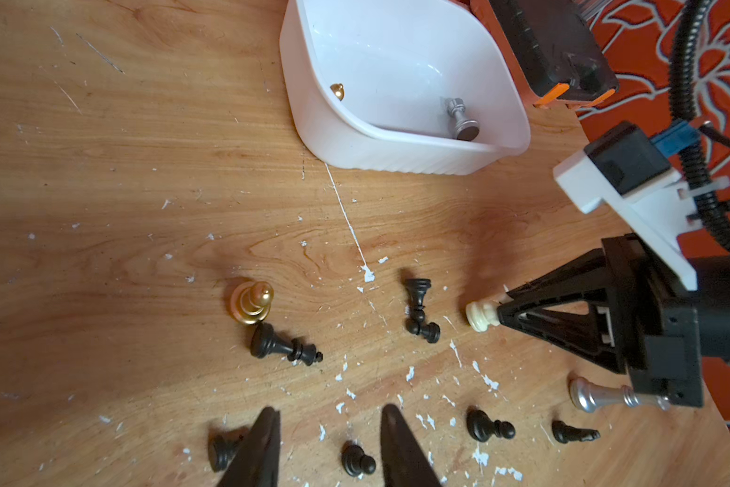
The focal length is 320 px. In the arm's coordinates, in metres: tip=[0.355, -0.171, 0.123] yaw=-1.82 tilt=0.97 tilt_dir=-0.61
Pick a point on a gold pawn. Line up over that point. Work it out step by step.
Gold pawn: at (253, 295)
Going straight down, the gripper lands at: (244, 405)
Gap right in the picture ~ -0.010 m (measured parallel to the ground, though from here the point appears right of the landing spot)
Gap up in the picture ~ 0.052 m
Picture right, in the arm's axes = (cos(yaw), sin(yaw)) = (cos(-1.82), sin(-1.82)) = (-0.247, -0.969)
Picture up, in the arm's axes = (-sin(yaw), cos(yaw)) = (0.969, -0.247)
Move = gap right * picture right + gap up * picture up = -0.010 * (-0.247, -0.969) + 0.052 * (0.969, -0.247) = (0.053, -0.003) m
Target = tip + move = (0.355, -0.171) + (0.053, -0.003) = (0.408, -0.174) m
Length of the move = sqrt(0.053**2 + (-0.003)**2) = 0.053 m
Lined up before the move (within 0.02 m)? 0.053 >= 0.02, so no
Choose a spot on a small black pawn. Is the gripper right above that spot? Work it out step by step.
Small black pawn: at (483, 428)
Going straight down, the gripper lands at: (244, 405)
Gap right in the picture ~ 0.182 m
Gap up in the picture ~ -0.018 m
Picture right, in the arm's axes = (cos(yaw), sin(yaw)) = (cos(-1.82), sin(-1.82)) = (-0.247, -0.969)
Picture up, in the arm's axes = (-sin(yaw), cos(yaw)) = (0.969, -0.247)
Move = gap right * picture right + gap up * picture up = 0.182 * (-0.247, -0.969) + (-0.018) * (0.969, -0.247) = (-0.062, -0.172) m
Target = tip + move = (0.355, -0.171) + (-0.062, -0.172) = (0.293, -0.343) m
Length of the move = sqrt((-0.062)**2 + (-0.172)**2) = 0.183 m
Lined up (within 0.02 m)? 0.183 >= 0.02, so no
